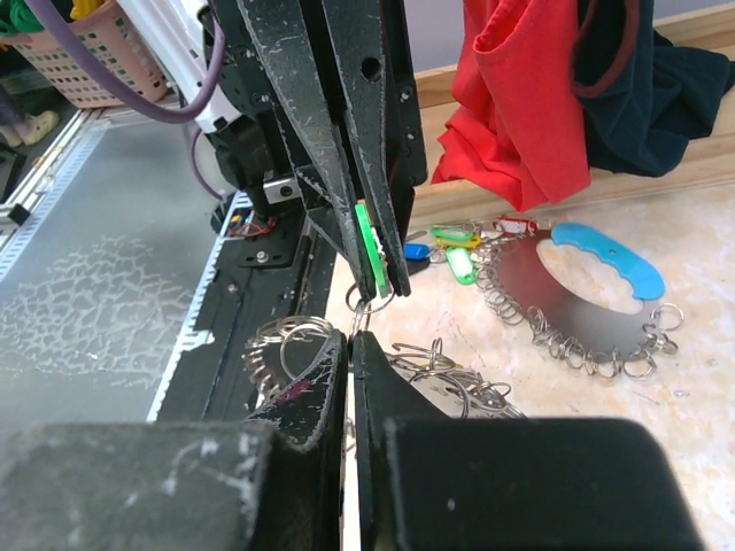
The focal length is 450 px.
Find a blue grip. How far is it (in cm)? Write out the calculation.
Location: (647, 281)
Opposite edges: (559, 224), (663, 294)
Apparent size = sqrt((663 - 559)^2 + (294 - 224)^2) = 125 px
Actual size ≈ 11.5 cm
Distance from the camera = focal length * actual size / apparent size = 450 * 11.5 / 125 = 41.4 cm
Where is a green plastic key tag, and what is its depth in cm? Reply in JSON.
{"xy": [457, 257], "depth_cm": 47.1}
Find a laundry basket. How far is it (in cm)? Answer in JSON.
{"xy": [106, 31], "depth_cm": 73.4}
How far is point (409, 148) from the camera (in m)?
0.21
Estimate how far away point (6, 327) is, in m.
0.58
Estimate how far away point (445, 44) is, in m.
0.70
